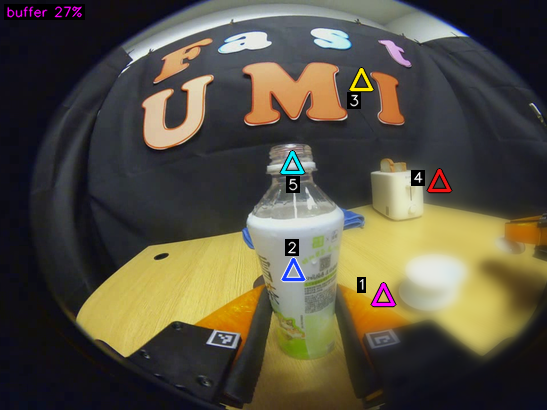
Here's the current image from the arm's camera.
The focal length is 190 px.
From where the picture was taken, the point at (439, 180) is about 689 mm away.
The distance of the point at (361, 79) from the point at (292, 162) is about 877 mm.
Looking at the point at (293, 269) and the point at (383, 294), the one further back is the point at (383, 294).
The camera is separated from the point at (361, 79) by 575 mm.
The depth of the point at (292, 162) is 100 mm.
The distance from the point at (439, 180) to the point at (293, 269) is 1091 mm.
